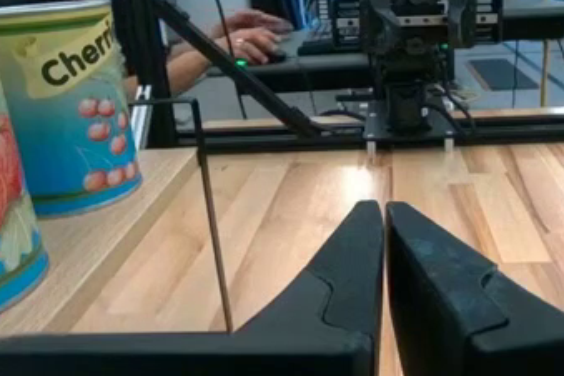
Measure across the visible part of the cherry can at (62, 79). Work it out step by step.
Real size ≈ 9.9 cm
Endpoints: (44, 6), (94, 207)
Size in the image = √((94 − 44)² + (207 − 6)²) = 207 px
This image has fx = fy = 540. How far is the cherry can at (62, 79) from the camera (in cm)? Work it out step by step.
Distance = focal length × real size / size in the image = 540 × 9.9 / 207 = 25.8 cm
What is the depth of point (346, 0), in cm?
58.7
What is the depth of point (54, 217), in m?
0.261
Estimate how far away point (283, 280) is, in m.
0.462
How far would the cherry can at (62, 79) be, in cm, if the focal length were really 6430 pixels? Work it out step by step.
Distance = focal length × real size / size in the image = 6430 × 9.9 / 207 = 307.5 cm
